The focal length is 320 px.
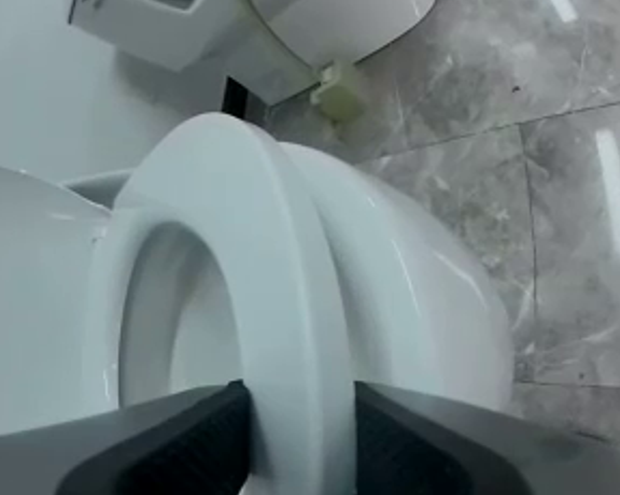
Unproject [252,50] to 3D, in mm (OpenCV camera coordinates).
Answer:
(-144, -508, 742)

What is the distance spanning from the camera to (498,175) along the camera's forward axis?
19.05 inches

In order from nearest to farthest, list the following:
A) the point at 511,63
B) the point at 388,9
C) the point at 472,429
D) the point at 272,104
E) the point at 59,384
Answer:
the point at 472,429 → the point at 59,384 → the point at 511,63 → the point at 388,9 → the point at 272,104

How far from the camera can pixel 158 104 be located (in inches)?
32.87

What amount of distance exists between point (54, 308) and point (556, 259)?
690mm

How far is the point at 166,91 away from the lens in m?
0.85

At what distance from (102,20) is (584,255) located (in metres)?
0.99

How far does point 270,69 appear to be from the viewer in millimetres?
812

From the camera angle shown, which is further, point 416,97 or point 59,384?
point 416,97

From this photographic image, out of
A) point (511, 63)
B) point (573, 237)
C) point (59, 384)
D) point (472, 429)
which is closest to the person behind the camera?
point (472, 429)

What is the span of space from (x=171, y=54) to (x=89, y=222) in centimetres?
52.3

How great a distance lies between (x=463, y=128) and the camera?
0.54 metres

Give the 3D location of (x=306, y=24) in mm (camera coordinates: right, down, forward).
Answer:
(-3, -499, 634)

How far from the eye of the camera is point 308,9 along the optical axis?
59.6cm

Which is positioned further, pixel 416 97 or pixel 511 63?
pixel 416 97

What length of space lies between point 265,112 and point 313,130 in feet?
0.85

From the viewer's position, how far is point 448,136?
553 mm

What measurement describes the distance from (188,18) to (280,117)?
409 mm

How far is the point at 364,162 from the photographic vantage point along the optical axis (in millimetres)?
677

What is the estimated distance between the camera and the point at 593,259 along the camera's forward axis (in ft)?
1.22

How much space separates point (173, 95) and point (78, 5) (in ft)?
1.30

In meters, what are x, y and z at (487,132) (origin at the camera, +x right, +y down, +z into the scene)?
(0.310, -0.197, 0.505)

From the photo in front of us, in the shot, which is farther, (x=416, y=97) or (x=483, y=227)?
(x=416, y=97)
